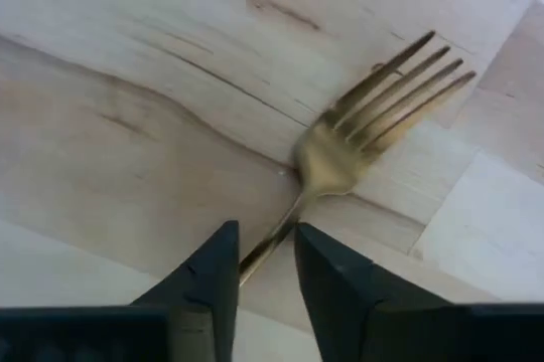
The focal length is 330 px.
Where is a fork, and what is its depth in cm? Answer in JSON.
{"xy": [357, 130], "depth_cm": 10.1}
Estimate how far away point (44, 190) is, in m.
0.100
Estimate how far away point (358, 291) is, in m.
0.066
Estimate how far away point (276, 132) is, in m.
0.100
